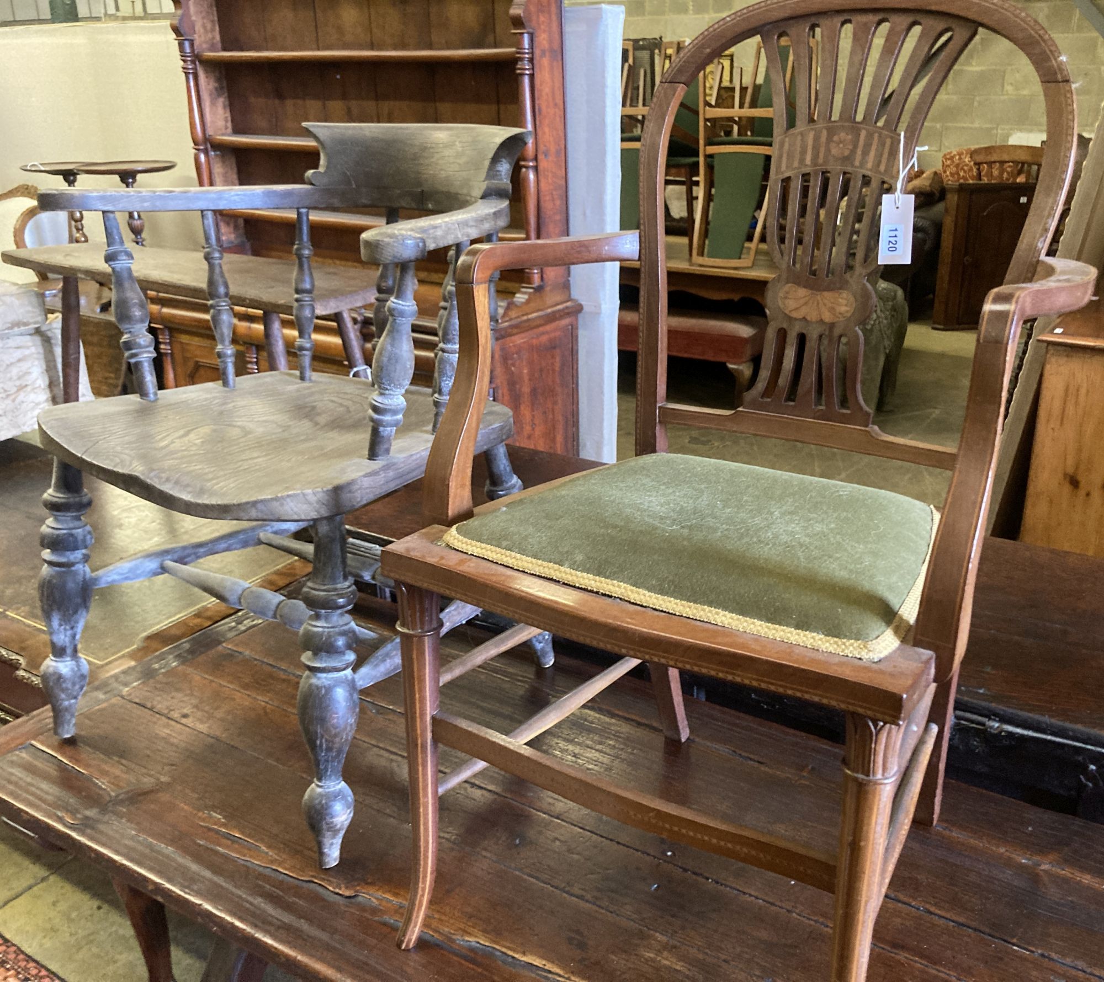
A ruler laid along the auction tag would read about 0.06 metres.
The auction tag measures 0.03 metres across.
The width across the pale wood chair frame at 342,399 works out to 0.57 metres.
